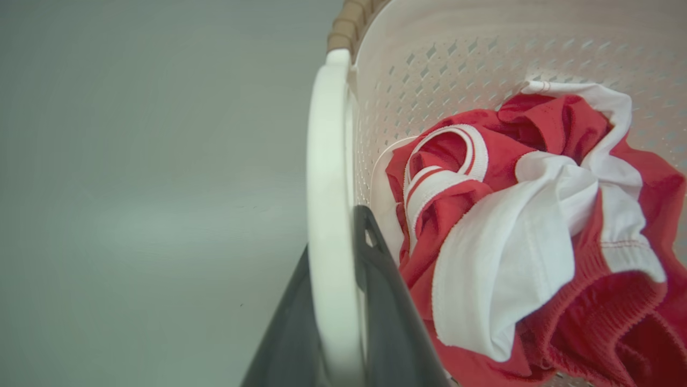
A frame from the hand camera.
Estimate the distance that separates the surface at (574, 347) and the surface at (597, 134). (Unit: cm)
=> 13.0
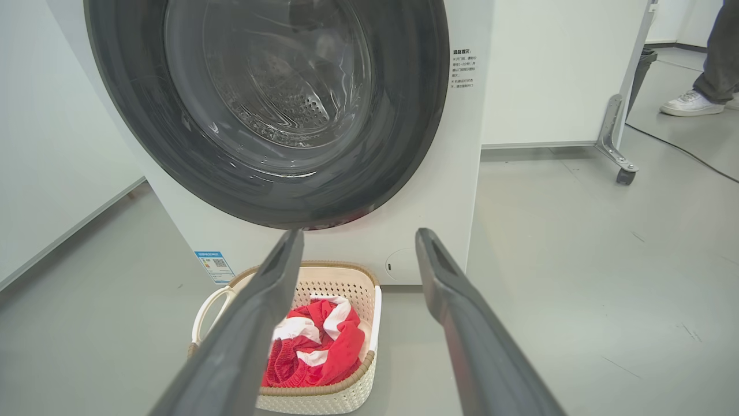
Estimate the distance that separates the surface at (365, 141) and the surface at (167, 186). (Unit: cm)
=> 39.5
